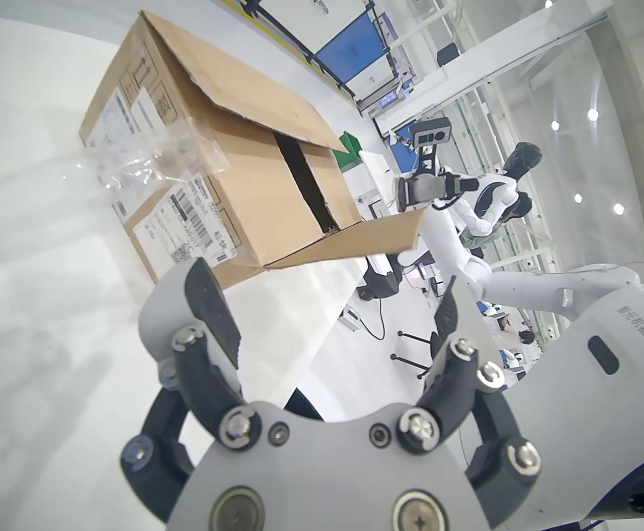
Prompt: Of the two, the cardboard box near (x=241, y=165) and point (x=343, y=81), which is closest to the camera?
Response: cardboard box near (x=241, y=165)

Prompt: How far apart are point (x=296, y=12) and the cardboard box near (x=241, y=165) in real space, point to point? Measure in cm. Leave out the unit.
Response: 357.5

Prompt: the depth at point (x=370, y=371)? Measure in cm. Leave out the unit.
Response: 194.9

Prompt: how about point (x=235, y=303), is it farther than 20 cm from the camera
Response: Yes

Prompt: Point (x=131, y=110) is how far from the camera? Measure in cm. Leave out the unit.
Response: 20.7

